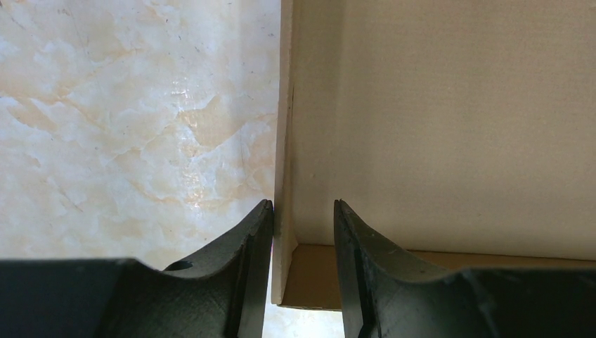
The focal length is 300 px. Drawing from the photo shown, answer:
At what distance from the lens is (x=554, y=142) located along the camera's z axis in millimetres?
180

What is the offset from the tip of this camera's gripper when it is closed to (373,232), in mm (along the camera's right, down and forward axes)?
(23, 2, -49)

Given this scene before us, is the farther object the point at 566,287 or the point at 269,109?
the point at 269,109

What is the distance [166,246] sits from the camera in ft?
0.708

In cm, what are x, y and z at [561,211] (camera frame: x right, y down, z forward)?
(16.7, 2.7, 19.4)

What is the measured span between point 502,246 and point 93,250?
0.938 ft

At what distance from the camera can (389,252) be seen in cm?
8.3

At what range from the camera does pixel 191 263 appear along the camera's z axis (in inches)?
2.94

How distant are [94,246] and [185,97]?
0.130 m

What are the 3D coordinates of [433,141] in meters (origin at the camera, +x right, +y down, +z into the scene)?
(0.079, -0.016, 0.183)

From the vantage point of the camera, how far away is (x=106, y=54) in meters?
0.179

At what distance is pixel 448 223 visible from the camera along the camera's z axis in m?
0.198

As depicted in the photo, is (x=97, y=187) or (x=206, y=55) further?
(x=97, y=187)

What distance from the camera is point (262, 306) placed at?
110 millimetres

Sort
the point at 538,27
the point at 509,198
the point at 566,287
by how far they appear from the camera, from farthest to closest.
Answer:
the point at 509,198, the point at 538,27, the point at 566,287

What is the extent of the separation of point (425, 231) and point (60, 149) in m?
0.246

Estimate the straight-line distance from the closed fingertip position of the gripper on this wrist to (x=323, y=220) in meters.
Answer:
0.053

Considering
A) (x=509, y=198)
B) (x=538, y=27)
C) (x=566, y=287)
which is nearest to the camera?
(x=566, y=287)

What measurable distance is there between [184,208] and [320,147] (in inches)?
4.04

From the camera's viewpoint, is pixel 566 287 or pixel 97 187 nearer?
pixel 566 287

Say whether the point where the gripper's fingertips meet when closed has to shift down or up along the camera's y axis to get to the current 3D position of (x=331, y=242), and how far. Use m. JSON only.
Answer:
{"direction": "down", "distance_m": 0.030}

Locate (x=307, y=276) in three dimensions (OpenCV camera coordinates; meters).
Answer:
(0.003, 0.064, 0.181)

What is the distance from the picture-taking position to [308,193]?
0.633 feet

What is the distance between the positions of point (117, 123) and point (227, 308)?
17.4 cm

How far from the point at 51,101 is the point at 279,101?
0.143 meters

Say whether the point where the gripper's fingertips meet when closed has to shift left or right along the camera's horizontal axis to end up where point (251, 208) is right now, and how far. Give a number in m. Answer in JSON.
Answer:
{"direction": "left", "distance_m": 0.035}

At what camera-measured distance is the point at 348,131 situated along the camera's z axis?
0.184m
